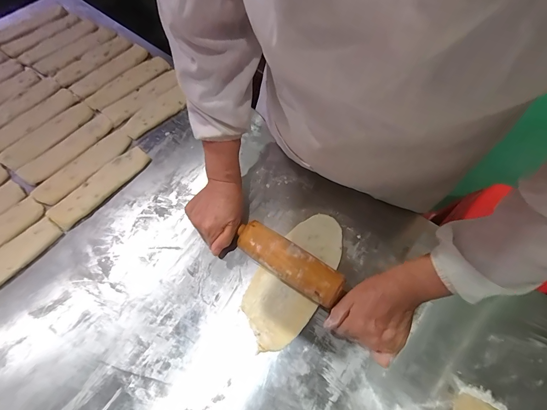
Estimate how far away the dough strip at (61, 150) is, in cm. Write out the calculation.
Opposite edges: (22, 179), (110, 120)
Real size: about 21.0 cm
Apparent size = sqrt((110 - 22)^2 + (179 - 120)^2) = 106 px
Focal length: about 290 px
Depth = focal length * real size / apparent size = 290 * 21.0 / 106 = 57.5 cm
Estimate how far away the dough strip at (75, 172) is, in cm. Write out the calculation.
Opposite edges: (38, 201), (126, 134)
Real size: about 21.2 cm
Apparent size = sqrt((126 - 38)^2 + (201 - 134)^2) = 111 px
Depth = focal length * real size / apparent size = 290 * 21.2 / 111 = 55.4 cm
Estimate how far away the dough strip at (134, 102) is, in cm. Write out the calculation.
Opposite edges: (108, 118), (176, 78)
Real size: about 17.2 cm
Apparent size = sqrt((176 - 108)^2 + (118 - 78)^2) = 79 px
Depth = focal length * real size / apparent size = 290 * 17.2 / 79 = 63.1 cm
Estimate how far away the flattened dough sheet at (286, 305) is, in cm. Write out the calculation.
Opposite edges: (335, 220), (254, 336)
Real size: about 22.8 cm
Apparent size = sqrt((335 - 254)^2 + (336 - 220)^2) = 141 px
Depth = focal length * real size / apparent size = 290 * 22.8 / 141 = 46.9 cm
